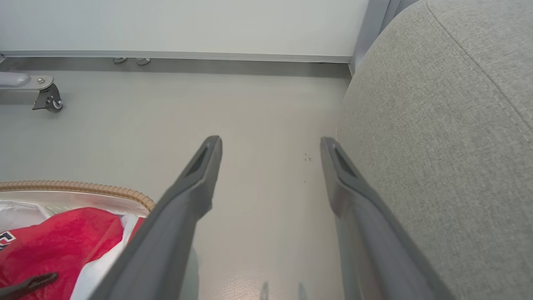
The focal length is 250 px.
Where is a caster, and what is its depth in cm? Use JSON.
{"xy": [48, 102], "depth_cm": 54.6}
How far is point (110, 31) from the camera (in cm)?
57.2
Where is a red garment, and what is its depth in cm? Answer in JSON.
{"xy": [52, 246], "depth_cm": 27.3}
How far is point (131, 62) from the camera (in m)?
0.709
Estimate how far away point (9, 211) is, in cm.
31.0
